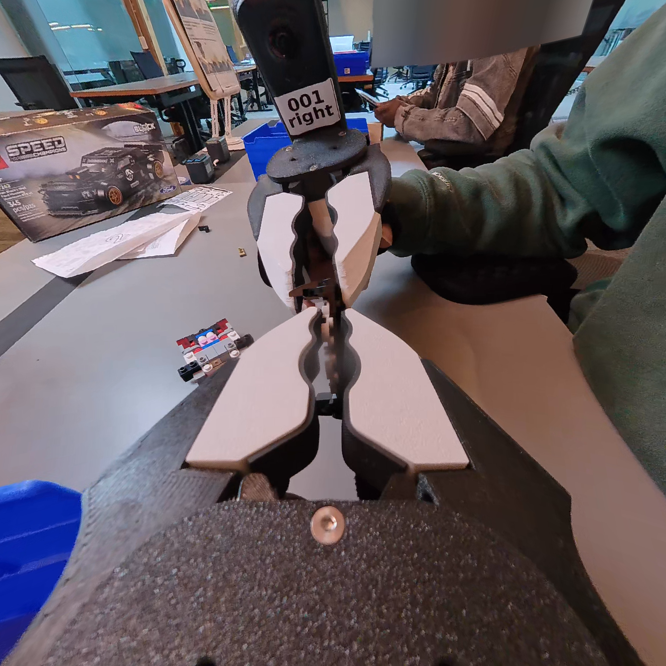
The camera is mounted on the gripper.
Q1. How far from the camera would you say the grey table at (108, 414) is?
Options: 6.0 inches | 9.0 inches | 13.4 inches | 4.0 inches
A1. 9.0 inches

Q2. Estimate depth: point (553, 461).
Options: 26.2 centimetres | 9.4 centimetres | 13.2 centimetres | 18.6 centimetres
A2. 18.6 centimetres

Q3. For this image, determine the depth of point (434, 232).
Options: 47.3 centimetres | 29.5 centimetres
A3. 29.5 centimetres

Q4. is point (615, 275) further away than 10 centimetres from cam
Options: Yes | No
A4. Yes

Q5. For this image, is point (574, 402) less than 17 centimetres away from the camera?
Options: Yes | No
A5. No

